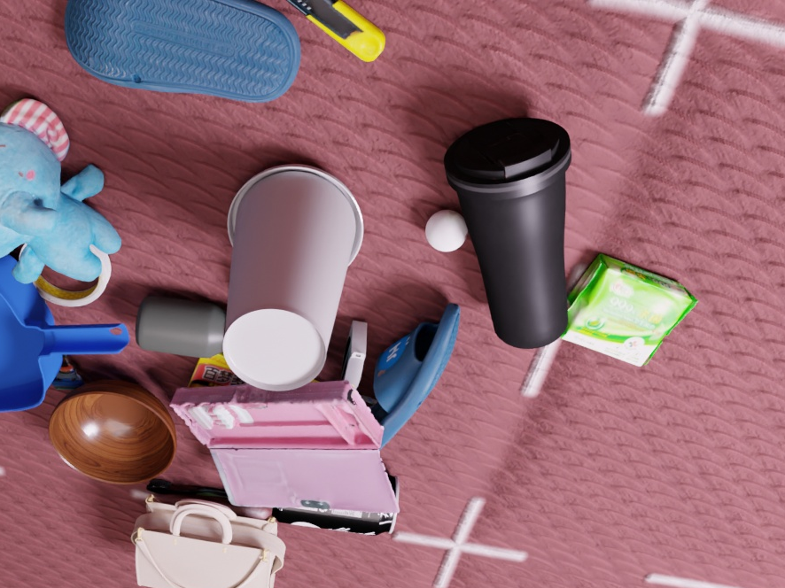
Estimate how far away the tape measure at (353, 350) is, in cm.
87.3
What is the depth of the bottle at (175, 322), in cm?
87.1
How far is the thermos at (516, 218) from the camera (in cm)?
75.5
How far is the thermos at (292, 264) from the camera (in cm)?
72.3
